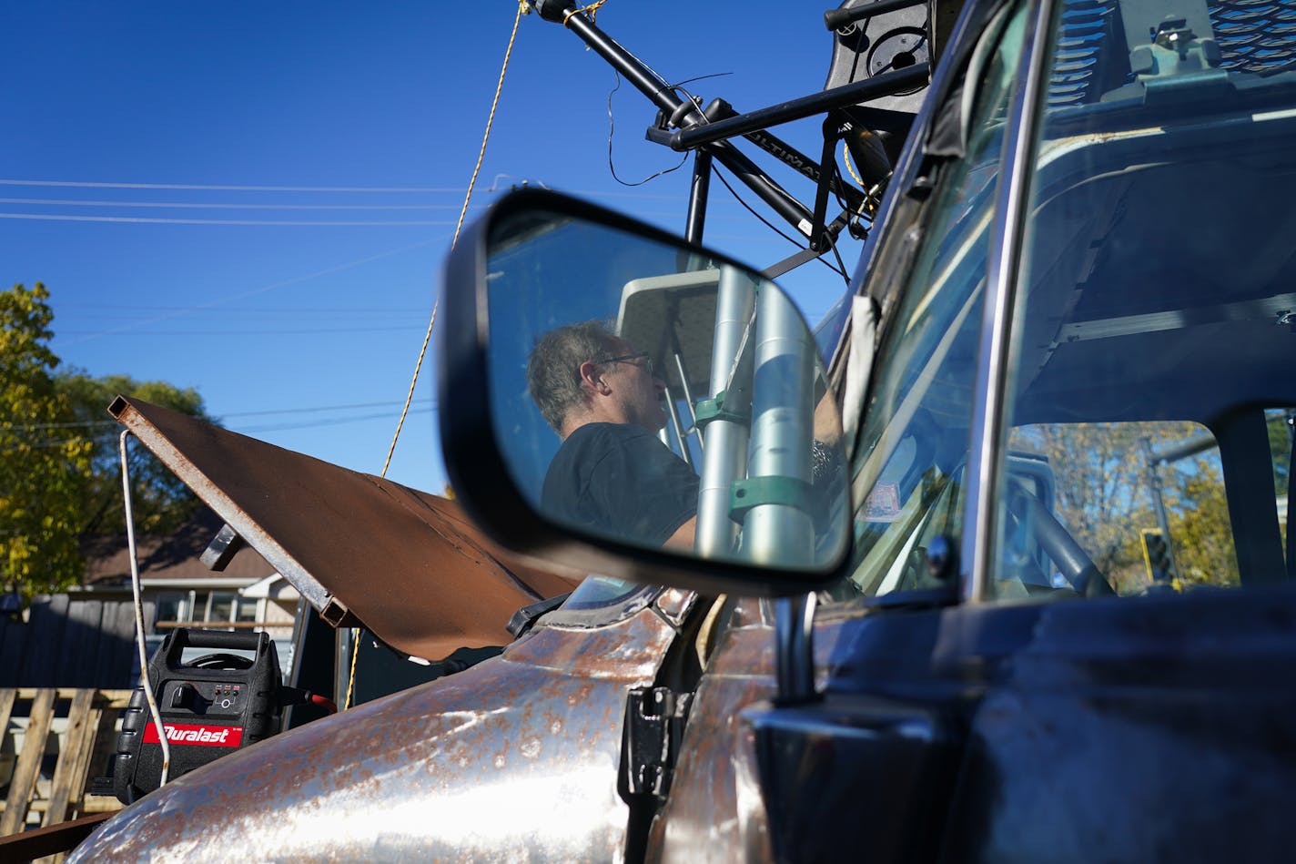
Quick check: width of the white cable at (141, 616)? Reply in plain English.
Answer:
Probably around 0.01 m.
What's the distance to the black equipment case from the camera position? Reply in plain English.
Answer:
It's about 2.88 m away.
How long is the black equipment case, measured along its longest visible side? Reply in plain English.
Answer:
It's about 0.39 m long.
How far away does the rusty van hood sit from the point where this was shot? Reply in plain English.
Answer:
Estimated at 2.95 m.
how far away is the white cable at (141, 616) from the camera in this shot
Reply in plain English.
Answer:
I'd estimate 2.77 m.
